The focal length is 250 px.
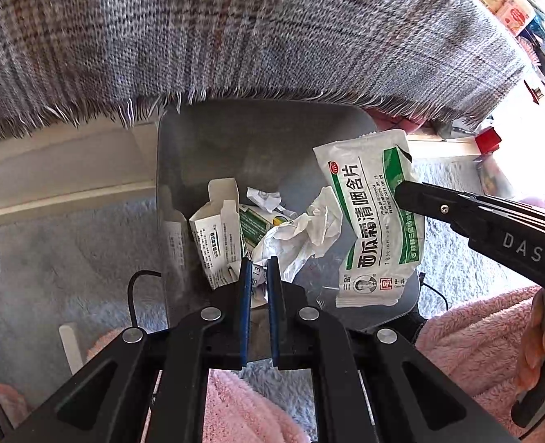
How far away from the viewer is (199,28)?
103mm

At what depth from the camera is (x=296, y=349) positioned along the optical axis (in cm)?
6.8

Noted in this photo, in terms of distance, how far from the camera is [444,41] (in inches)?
5.20

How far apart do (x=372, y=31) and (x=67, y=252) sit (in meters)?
0.48

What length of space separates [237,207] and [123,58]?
0.21 m

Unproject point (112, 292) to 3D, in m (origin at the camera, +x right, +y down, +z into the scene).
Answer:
(-0.241, 0.114, 0.318)

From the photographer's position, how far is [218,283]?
29.5 centimetres

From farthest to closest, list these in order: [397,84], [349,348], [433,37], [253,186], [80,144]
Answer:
[253,186]
[80,144]
[397,84]
[433,37]
[349,348]

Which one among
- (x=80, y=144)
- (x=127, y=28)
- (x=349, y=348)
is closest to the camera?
(x=349, y=348)

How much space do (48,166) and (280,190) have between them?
0.32 metres

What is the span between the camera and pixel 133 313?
0.32 metres

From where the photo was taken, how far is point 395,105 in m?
0.23

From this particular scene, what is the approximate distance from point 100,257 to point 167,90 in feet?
1.00

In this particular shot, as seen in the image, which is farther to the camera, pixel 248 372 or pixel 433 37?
pixel 248 372

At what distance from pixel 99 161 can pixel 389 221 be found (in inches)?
12.59

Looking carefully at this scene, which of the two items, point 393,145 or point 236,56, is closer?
point 236,56

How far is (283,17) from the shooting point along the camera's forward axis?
109mm

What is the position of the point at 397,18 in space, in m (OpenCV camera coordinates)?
(0.088, -0.133, 0.113)

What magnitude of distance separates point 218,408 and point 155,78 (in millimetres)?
305

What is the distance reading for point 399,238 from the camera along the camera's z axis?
150 mm

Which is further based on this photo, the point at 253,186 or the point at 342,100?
the point at 253,186

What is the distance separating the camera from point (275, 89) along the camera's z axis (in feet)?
0.57

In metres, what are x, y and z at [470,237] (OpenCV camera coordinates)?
(0.105, 0.011, 0.103)
